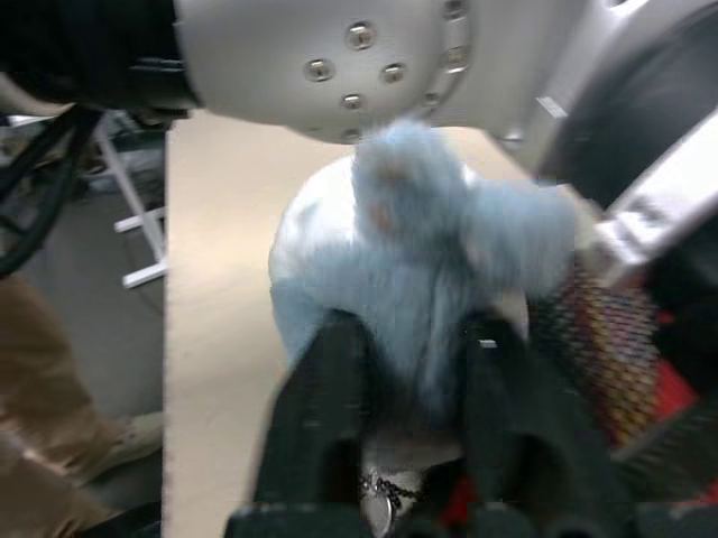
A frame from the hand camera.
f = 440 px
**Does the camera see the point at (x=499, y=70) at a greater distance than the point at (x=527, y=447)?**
Yes.

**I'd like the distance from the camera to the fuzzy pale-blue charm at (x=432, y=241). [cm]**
7.4

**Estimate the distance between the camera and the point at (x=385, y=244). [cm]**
7.7

